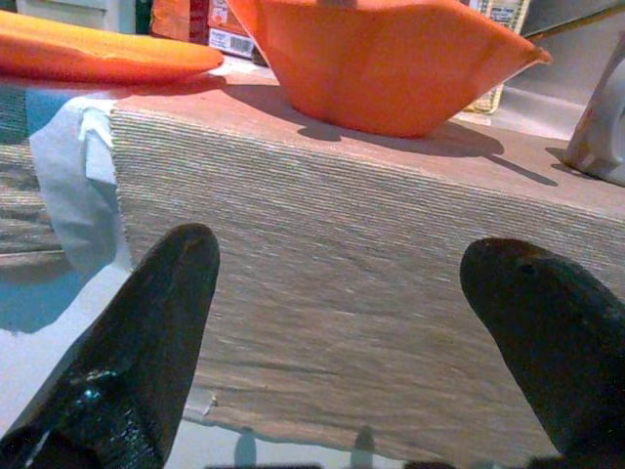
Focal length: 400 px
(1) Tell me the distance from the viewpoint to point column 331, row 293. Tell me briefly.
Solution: Its depth is about 19.8 cm.
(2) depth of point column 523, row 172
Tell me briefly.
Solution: The camera is 19.8 cm from point column 523, row 172.
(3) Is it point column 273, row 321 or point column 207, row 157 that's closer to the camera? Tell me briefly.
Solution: Point column 207, row 157 sits closer.
